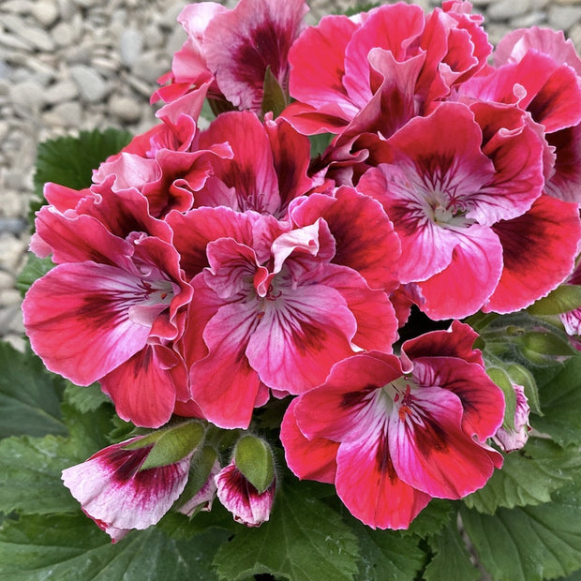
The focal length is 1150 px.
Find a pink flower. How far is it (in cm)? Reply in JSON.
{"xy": [111, 303], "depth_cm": 26.5}
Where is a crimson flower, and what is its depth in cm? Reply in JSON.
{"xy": [399, 428], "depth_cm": 27.2}
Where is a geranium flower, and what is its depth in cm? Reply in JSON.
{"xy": [270, 308], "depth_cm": 26.5}
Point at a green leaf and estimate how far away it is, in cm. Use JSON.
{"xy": [536, 537], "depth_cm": 36.2}
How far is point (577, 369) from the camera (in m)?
0.344
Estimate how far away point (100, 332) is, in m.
0.262
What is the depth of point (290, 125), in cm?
26.9
